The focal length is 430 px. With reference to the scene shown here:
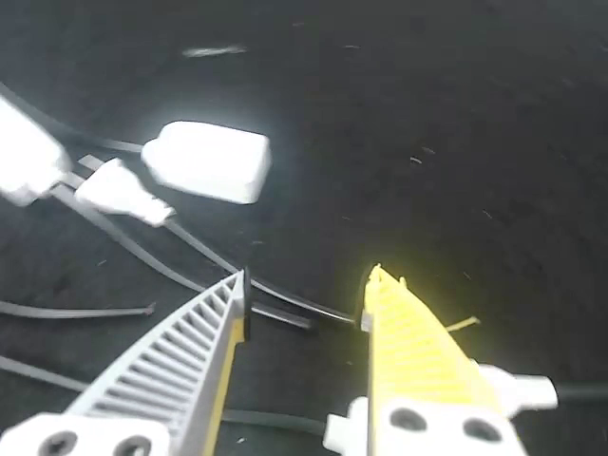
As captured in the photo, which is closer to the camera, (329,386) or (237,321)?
(237,321)

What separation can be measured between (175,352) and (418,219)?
0.153 metres

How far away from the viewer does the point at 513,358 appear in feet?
0.603

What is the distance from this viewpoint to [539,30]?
0.293m

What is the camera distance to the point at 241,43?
0.883 ft

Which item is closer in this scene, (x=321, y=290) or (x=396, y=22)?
(x=321, y=290)

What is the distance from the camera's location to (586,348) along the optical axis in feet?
0.616

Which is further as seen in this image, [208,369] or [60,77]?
[60,77]

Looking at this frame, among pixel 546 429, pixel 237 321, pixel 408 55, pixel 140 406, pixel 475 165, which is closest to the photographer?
pixel 140 406

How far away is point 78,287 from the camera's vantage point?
18.6 cm

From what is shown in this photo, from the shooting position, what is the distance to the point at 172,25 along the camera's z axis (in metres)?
0.274

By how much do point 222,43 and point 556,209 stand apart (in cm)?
21.1

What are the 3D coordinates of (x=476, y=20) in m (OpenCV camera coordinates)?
(0.125, -0.136, 0.295)

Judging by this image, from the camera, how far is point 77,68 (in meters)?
0.250

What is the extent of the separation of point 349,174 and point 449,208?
0.175 ft

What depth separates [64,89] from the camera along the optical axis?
0.791 ft

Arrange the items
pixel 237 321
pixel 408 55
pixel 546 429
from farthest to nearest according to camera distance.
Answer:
pixel 408 55, pixel 546 429, pixel 237 321

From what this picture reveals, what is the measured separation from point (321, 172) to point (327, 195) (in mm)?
14

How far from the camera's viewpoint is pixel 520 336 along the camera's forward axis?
0.189 m

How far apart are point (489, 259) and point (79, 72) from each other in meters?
0.243

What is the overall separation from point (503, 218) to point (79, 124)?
0.737ft

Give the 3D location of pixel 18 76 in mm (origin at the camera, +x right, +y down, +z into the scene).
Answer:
(-155, -82, 245)

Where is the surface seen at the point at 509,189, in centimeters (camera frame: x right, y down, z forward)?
(11.3, -1.7, 22.7)
